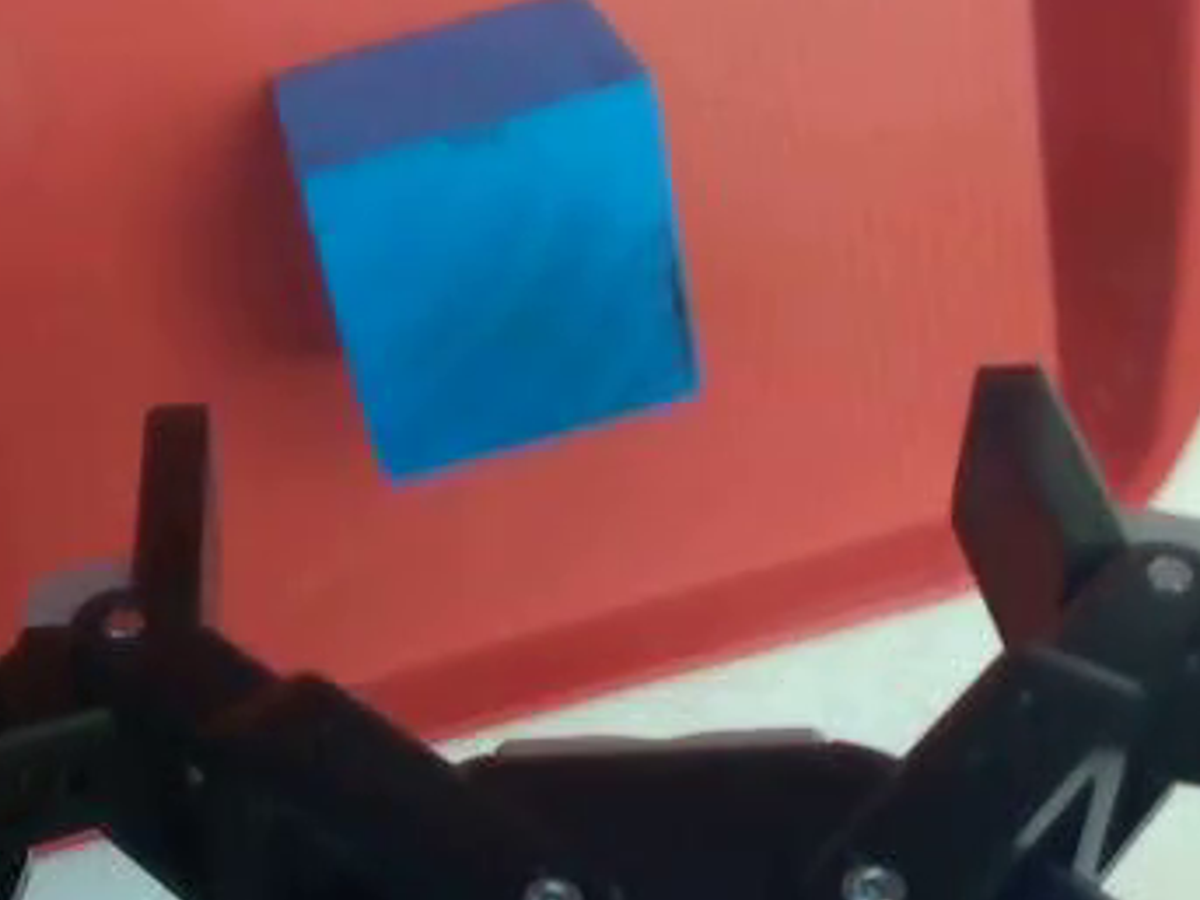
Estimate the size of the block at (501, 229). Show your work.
True size ~ 6.6 cm
Opposite edges: (444, 26), (561, 437)
Size in pixels = sqrt((561 - 444)**2 + (437 - 26)**2) = 427 px
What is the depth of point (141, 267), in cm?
34.6
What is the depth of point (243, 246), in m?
0.345
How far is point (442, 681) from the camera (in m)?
0.392
